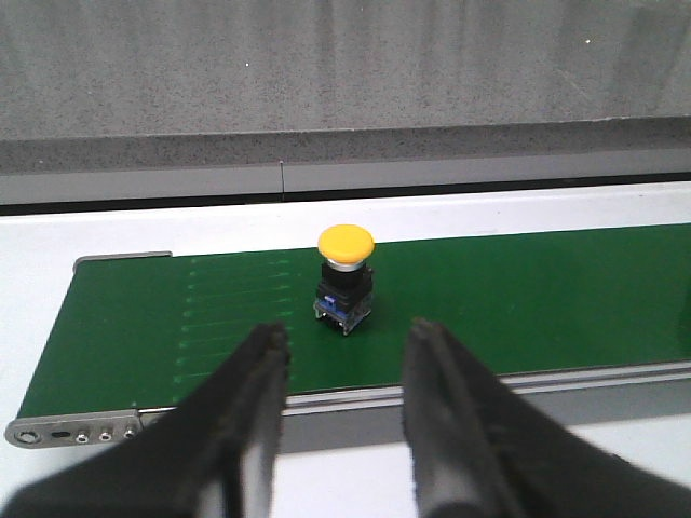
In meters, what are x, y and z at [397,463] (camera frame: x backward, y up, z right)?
(-0.385, -0.165, 0.037)

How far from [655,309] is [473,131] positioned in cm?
27.1

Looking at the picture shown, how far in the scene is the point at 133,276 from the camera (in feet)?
1.417

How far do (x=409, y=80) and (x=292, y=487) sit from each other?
501mm

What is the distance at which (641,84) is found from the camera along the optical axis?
2.202 feet

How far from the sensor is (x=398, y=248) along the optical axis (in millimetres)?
463

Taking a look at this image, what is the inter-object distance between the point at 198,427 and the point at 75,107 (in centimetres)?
63.1

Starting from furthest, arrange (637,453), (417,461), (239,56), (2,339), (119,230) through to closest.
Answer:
(239,56) → (119,230) → (2,339) → (637,453) → (417,461)

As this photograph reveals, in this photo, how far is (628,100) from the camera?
63.4cm

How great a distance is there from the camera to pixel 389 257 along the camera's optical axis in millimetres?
454

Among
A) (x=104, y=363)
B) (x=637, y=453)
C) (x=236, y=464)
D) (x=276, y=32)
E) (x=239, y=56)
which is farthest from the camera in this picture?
(x=276, y=32)

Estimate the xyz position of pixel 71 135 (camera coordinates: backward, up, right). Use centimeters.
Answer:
(-55.7, 10.4, -28.7)

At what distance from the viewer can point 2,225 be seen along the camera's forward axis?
0.591m

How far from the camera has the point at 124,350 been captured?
1.232ft

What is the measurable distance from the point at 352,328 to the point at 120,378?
161mm

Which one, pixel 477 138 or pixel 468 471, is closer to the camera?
pixel 468 471

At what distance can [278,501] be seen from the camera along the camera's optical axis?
36.2cm

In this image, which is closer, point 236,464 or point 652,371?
point 236,464

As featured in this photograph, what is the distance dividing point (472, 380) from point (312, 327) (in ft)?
1.011

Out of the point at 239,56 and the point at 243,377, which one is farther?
the point at 239,56

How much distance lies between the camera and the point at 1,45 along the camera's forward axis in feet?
2.480

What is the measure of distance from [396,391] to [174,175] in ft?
1.238

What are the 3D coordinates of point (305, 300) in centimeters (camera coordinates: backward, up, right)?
(-41.4, -5.1, -3.2)
